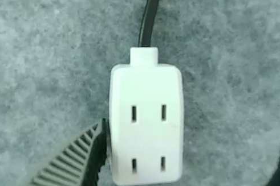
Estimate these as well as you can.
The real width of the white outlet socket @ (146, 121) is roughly 1.1 inches.
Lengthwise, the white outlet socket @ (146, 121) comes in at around 2.1 inches.
